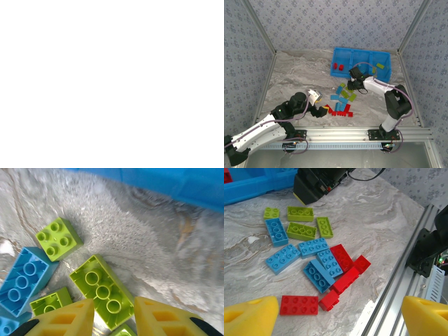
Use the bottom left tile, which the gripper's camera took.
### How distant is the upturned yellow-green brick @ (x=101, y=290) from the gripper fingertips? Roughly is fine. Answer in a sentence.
The Euclidean distance from the gripper fingertips to the upturned yellow-green brick @ (x=101, y=290) is 35 mm.

